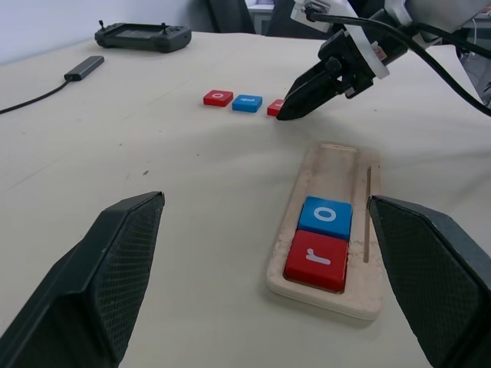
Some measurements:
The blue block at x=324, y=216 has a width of 30 millimetres.
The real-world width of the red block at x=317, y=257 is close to 30 millimetres.
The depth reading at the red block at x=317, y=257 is 164 millimetres.
